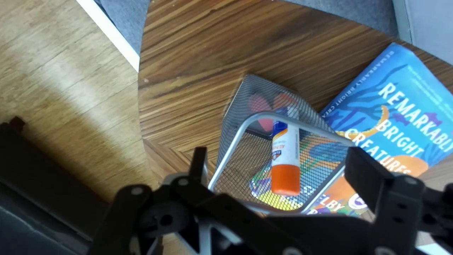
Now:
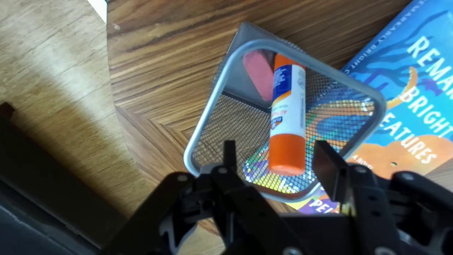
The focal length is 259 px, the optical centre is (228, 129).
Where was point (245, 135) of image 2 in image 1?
[250, 157]
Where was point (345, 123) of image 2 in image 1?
[333, 148]
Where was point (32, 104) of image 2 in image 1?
[42, 117]
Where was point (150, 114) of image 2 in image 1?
[171, 144]
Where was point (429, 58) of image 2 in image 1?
[397, 98]
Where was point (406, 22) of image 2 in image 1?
[376, 71]
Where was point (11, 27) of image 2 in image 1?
[21, 46]
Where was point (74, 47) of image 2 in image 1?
[80, 63]
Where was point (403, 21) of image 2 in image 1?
[374, 70]
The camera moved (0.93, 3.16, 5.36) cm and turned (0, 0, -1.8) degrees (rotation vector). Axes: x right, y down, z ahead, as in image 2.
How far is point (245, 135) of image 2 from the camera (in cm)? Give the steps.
Match in image 1: (250, 157)
Lens distortion: small
Corrected for the turn = (250, 157) rotated by (0, 0, 1.8) degrees = (249, 158)
Shift in y = 158 − 135 = 23 px
Pixels from centre = 158 − 129 = 29 px
Depth = (focal length × move down − pixels from centre × move ahead) ÷ shift = (259 × 3.16 − 29 × 5.36) ÷ 23 = (818.44 − 155.44) ÷ 23 = 663 ÷ 23 = 28.8 cm
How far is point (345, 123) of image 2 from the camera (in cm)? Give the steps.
Match in image 1: (333, 148)
Lens distortion: small
Corrected for the turn = (333, 148) rotated by (0, 0, 1.8) degrees = (332, 151)
Shift in y = 151 − 123 = 28 px
Pixels from centre = 151 − 129 = 22 px
Depth = (focal length × move down − pixels from centre × move ahead) ÷ shift = (259 × 3.16 − 22 × 5.36) ÷ 28 = (818.44 − 117.92) ÷ 28 = 700.52 ÷ 28 = 25.0 cm
